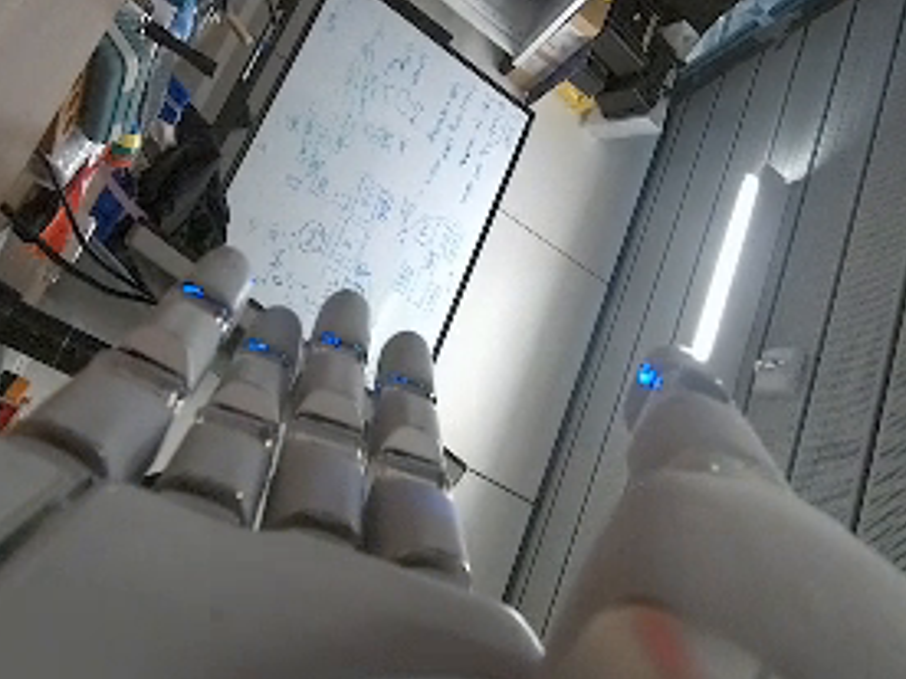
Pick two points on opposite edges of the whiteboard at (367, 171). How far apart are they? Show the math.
Actual size ~ 74.4 cm
Opposite edges: (262, 119), (483, 229)
Size in pixels = sqrt((483 - 262)**2 + (229 - 119)**2) = 247 px
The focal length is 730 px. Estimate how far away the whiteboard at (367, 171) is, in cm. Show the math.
Distance = focal length * actual size / size in pixels = 730 * 74.4 / 247 = 219.9 cm
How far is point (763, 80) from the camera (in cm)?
266.1
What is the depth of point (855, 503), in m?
1.635
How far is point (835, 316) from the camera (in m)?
1.916
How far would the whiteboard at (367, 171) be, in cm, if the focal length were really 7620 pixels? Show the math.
Distance = focal length * actual size / size in pixels = 7620 * 74.4 / 247 = 2295.3 cm
